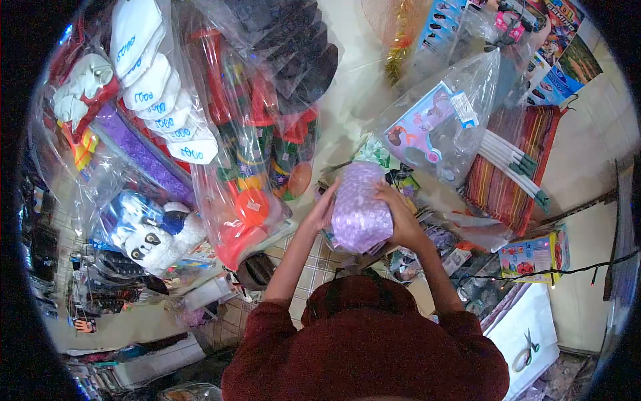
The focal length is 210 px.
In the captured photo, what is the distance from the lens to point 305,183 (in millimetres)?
451

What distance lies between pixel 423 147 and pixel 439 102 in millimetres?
109

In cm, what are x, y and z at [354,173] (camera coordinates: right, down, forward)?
(5.0, -6.3, 50.6)

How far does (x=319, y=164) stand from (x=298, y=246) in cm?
43.9

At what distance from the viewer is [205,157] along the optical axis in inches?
8.48

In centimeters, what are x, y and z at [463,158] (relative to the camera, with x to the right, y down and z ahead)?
(27.0, -8.4, 36.0)

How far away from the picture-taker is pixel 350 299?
50.2 cm

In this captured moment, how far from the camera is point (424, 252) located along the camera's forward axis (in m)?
0.370

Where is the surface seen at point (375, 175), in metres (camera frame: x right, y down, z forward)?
(0.100, -0.057, 0.488)

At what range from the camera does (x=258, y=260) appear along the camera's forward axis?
127.9 cm

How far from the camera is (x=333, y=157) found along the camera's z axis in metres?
0.817

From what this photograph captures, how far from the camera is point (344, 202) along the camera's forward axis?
1.340 ft

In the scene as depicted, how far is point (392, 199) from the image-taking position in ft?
1.223

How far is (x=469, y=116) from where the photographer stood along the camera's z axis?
28.1 centimetres

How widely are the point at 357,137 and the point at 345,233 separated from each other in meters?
0.495
